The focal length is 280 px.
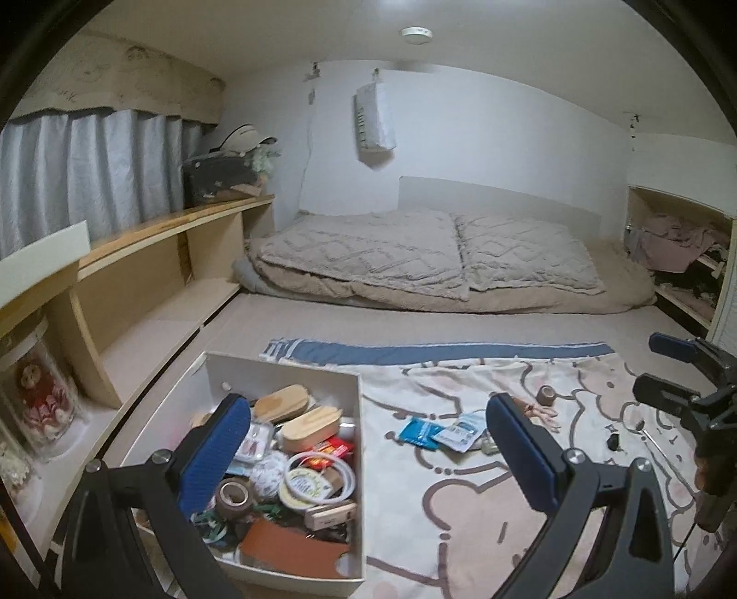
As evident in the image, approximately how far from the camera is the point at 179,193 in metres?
0.861

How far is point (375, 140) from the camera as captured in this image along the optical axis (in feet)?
3.119

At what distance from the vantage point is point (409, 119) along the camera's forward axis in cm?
99.3

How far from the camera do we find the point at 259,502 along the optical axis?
0.246m

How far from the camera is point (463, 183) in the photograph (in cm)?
110.6

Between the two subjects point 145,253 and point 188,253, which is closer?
point 145,253

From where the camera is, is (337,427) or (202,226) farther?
(202,226)

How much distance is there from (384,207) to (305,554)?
121.6 cm

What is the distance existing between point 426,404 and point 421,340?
0.251 m

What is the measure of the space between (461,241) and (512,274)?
231 millimetres

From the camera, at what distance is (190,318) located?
27.22 inches

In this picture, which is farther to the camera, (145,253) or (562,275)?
(562,275)

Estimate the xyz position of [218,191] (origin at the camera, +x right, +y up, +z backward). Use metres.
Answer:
(-0.592, 0.494, -0.942)

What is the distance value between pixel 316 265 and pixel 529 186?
105.8 cm

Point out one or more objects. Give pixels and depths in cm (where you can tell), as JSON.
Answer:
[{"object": "white ring", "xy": [319, 479]}, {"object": "small brown roll", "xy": [546, 395], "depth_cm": 47.5}, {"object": "white box", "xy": [286, 569]}, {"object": "low wooden shelf", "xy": [137, 295], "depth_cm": 66.2}]

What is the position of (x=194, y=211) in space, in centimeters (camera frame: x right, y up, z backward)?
(-47.1, 28.1, -63.1)

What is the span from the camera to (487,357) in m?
0.641

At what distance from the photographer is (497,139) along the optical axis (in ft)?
3.275
